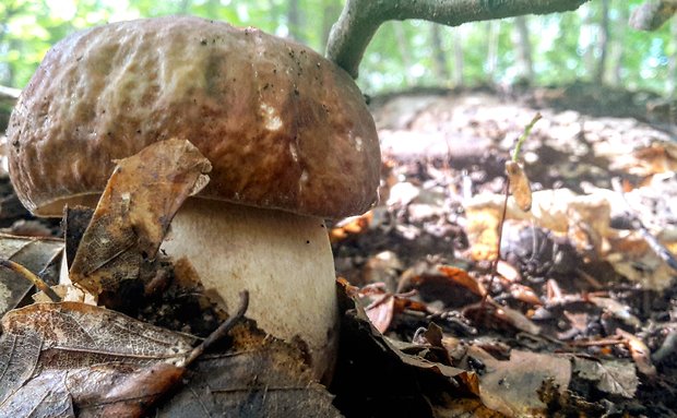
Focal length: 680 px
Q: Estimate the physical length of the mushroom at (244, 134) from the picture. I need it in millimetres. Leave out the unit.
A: 113
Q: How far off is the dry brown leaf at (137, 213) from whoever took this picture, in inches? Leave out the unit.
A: 7.8
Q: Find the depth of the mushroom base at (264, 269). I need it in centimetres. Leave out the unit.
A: 23.3
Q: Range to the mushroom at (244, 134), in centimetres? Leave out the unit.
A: 20.9
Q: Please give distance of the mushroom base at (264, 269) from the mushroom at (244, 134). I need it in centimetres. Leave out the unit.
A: 5.0
